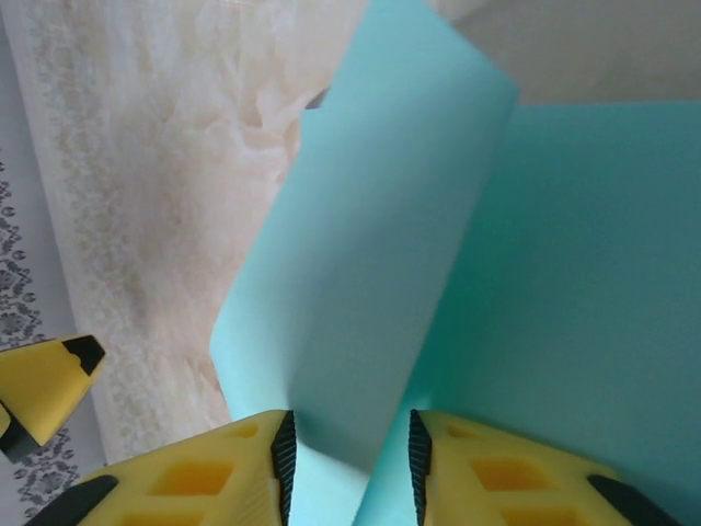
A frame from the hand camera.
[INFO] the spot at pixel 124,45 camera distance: 20.8 cm
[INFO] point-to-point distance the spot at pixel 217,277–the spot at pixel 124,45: 13.0 cm
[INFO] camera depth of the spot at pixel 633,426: 6.4 cm
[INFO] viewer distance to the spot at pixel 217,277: 17.5 cm
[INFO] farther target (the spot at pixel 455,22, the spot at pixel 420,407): the spot at pixel 420,407
